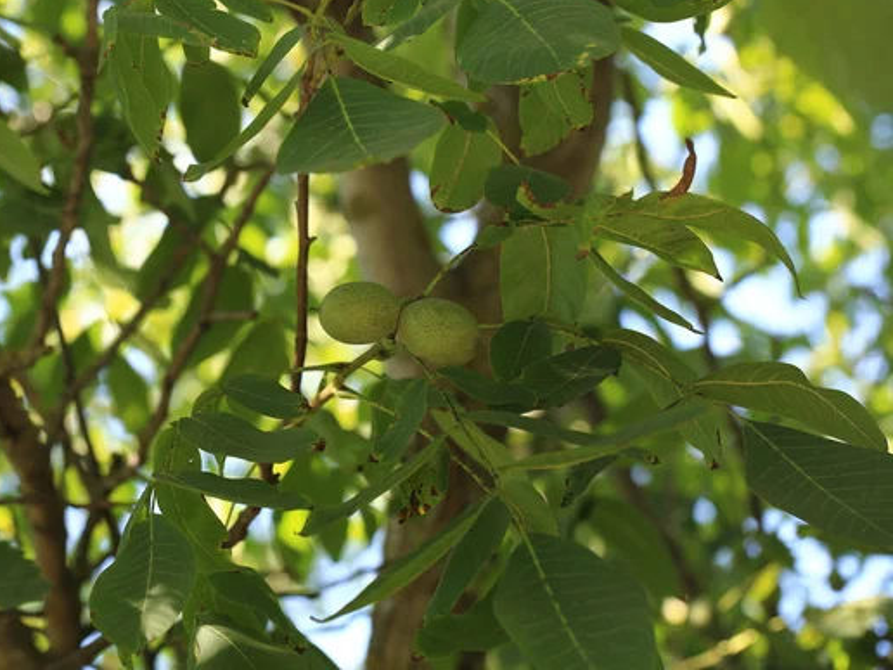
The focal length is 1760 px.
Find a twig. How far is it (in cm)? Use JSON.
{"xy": [196, 331], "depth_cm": 139.7}
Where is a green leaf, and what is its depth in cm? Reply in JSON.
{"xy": [611, 440], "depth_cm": 83.4}
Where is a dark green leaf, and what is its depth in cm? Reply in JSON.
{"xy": [793, 400], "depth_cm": 95.7}
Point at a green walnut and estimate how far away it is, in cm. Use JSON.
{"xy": [359, 312], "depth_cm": 100.0}
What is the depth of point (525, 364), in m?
1.005
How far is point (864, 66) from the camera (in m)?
0.607
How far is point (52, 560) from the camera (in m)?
1.405
